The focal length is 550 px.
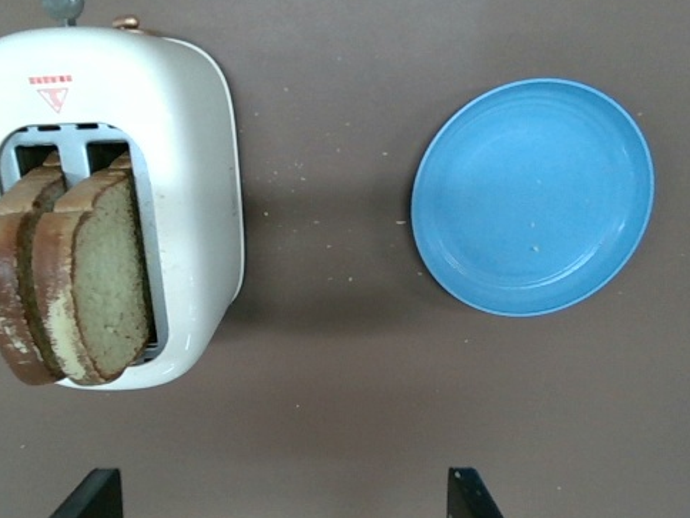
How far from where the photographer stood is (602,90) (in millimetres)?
460

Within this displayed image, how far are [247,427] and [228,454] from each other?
39 millimetres

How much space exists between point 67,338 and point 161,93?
0.458 feet

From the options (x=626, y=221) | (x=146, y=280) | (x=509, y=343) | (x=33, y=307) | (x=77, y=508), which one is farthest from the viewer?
(x=509, y=343)

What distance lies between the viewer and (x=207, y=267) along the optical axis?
34.8cm

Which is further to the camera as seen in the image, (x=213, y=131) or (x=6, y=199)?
(x=213, y=131)

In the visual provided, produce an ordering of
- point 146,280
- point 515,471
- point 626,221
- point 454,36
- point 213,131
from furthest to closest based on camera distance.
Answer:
point 515,471, point 626,221, point 454,36, point 213,131, point 146,280

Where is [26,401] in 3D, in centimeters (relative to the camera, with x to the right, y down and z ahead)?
(-31.8, 14.2, 53.1)

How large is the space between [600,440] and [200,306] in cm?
43.8

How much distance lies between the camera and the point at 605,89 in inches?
18.11

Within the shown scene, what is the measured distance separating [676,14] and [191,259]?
1.366ft

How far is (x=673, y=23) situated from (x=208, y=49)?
0.37m

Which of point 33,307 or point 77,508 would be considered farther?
point 33,307

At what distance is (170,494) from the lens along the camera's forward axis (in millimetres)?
569

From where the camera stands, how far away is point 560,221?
48.5cm

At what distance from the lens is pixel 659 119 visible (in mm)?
468

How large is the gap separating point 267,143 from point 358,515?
397 mm

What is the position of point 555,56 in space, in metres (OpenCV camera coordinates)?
(0.168, -0.162, 0.451)

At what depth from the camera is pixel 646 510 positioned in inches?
23.14

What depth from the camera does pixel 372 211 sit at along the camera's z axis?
484mm

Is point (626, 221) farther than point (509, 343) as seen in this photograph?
No

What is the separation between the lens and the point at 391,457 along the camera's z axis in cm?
56.1

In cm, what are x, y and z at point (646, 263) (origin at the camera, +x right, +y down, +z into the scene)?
(27.0, 0.4, 50.5)
